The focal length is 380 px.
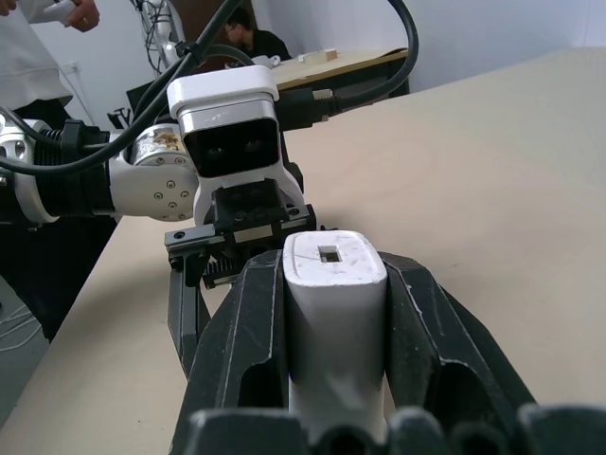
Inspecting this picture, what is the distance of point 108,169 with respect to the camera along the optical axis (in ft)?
0.82

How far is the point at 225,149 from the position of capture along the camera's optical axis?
0.546 ft

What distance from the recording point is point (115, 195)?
0.25m

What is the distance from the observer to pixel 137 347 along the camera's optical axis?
22.1cm

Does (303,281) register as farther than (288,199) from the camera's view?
No

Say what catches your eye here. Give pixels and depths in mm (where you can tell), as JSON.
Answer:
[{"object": "person", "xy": [35, 40]}, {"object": "white charger", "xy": [333, 314], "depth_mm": 76}]

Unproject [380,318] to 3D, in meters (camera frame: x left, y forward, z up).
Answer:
(-0.017, 0.078, -0.019)

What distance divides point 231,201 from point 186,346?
70 millimetres

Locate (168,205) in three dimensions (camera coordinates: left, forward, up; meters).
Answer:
(0.092, 0.266, 0.015)

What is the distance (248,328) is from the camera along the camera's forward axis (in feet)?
0.21

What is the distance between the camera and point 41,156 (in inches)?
9.08

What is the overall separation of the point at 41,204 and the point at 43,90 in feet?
2.60

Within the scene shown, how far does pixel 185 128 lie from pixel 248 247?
0.07 meters

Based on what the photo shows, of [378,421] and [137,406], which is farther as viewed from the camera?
[137,406]

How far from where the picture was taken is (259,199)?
18.4 centimetres

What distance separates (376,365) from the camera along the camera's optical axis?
82 mm

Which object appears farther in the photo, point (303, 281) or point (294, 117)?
point (294, 117)

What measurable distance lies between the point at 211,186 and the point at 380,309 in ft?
0.44
